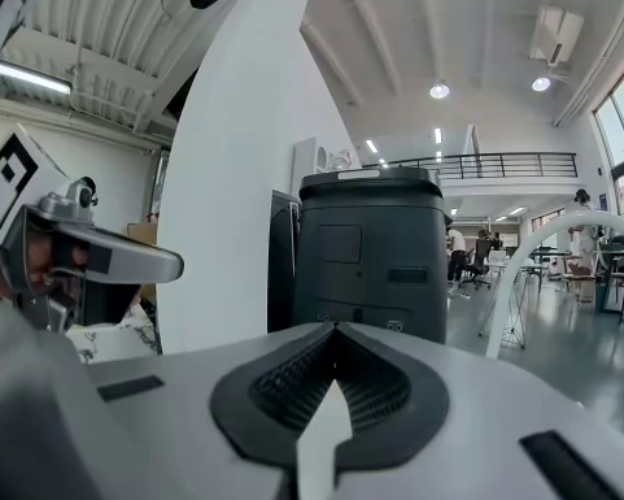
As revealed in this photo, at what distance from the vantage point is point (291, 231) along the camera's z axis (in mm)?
1061

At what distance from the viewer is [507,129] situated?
2.930m

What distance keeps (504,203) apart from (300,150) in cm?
560.0

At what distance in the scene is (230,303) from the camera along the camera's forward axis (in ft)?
1.533

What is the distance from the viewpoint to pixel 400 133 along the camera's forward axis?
466.7cm

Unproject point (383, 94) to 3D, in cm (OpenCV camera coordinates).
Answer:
(196.2, -448.9, 437.4)

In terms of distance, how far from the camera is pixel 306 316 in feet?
2.262

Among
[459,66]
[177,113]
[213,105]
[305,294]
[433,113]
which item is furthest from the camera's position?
[433,113]

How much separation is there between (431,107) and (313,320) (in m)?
6.082

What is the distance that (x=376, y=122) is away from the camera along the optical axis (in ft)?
16.048

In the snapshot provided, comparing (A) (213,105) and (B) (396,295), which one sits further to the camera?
(B) (396,295)

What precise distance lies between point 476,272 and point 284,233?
385.7cm

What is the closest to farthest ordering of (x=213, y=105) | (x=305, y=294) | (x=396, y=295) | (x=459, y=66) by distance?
(x=213, y=105)
(x=396, y=295)
(x=305, y=294)
(x=459, y=66)

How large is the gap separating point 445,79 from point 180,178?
6137 millimetres

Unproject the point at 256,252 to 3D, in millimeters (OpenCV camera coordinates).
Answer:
(-151, 8, 529)

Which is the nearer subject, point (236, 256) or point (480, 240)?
point (236, 256)

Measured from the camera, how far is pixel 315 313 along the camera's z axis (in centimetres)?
67.1

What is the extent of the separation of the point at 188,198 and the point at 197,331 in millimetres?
284

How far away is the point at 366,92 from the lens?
4494mm

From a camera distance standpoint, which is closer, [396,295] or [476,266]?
[396,295]

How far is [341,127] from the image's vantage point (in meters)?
2.992

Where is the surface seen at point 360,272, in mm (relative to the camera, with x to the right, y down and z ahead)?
(149, 71, 598)

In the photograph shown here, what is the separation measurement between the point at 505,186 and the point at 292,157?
17.075 ft
